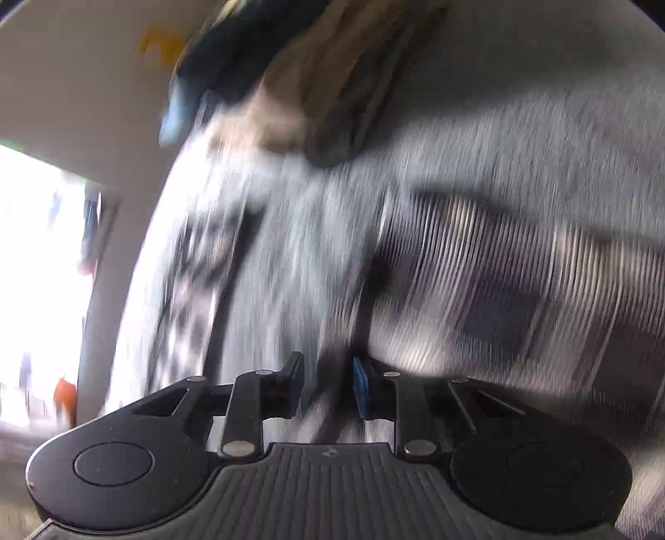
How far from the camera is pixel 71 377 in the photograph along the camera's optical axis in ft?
4.42

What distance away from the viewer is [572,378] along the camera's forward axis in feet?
0.28

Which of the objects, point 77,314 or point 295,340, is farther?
point 77,314

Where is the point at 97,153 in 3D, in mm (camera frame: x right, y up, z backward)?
(-1152, 642, -1106)

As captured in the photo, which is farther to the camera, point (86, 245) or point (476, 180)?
point (86, 245)

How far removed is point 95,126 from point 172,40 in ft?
1.84

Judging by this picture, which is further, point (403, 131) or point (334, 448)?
point (403, 131)

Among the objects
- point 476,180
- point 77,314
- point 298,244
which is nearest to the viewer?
point 476,180

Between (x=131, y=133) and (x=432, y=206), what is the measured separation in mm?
1628

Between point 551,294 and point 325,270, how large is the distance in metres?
0.14

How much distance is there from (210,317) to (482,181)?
0.966 feet

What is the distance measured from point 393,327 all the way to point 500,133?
12.0cm

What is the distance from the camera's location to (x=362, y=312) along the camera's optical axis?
6.81 inches

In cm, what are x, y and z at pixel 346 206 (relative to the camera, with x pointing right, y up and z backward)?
(1.1, 5.3, -20.6)

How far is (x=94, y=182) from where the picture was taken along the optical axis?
1.15m

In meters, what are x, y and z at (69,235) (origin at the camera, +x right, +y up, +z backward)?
(-1.838, 0.342, -1.584)

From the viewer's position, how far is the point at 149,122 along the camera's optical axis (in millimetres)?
1210

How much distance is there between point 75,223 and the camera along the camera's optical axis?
5.224 ft

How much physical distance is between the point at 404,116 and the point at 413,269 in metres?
0.11

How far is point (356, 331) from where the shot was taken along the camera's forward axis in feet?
0.56

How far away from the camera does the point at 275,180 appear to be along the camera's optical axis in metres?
0.29

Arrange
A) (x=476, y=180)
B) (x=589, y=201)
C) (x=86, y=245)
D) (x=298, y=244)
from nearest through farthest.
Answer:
1. (x=589, y=201)
2. (x=476, y=180)
3. (x=298, y=244)
4. (x=86, y=245)

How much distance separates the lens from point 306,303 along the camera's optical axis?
212 millimetres
